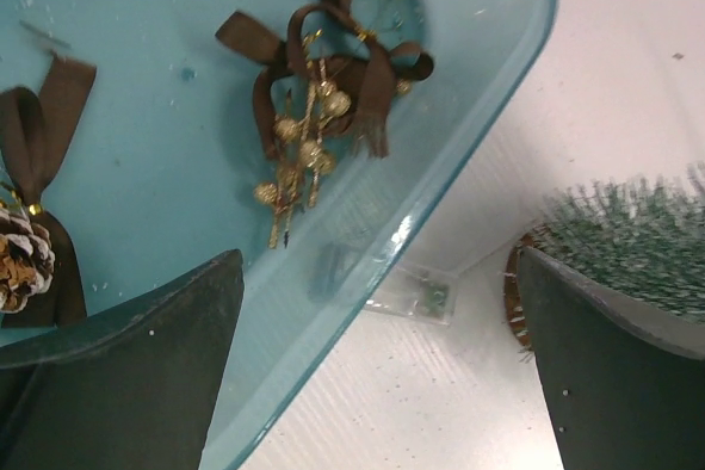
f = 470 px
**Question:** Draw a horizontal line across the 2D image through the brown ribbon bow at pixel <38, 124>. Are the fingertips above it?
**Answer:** no

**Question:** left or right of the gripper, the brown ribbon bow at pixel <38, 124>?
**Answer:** left

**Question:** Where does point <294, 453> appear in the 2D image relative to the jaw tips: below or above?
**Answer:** below

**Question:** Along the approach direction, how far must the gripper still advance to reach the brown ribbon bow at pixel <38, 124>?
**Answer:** ~8.2 cm

